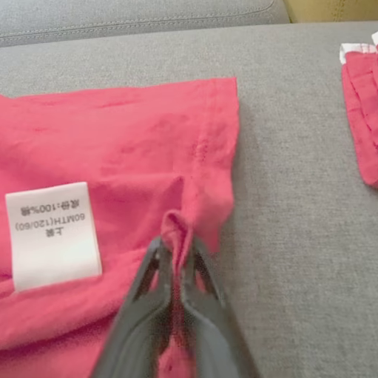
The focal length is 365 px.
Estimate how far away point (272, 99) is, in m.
0.228
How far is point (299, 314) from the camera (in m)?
0.133
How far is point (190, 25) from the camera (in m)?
0.506
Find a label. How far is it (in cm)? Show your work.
Position in the image: (54, 236)
Edges: (43, 189), (59, 282)
Size in pixels = sqrt((59 - 43)**2 + (282 - 189)**2) = 94 px
Physical size ~ 3.0 cm
Depth = focal length * physical size / size in pixels = 365 * 3.0 / 94 = 11.6 cm
